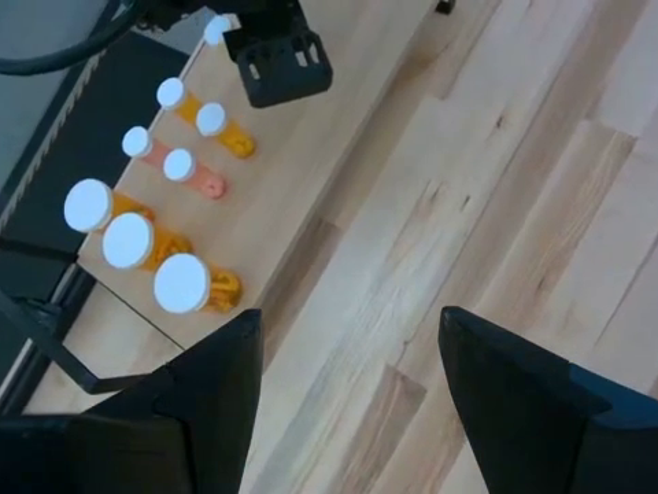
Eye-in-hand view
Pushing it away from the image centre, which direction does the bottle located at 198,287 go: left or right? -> Left.
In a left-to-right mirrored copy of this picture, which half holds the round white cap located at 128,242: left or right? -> Right.
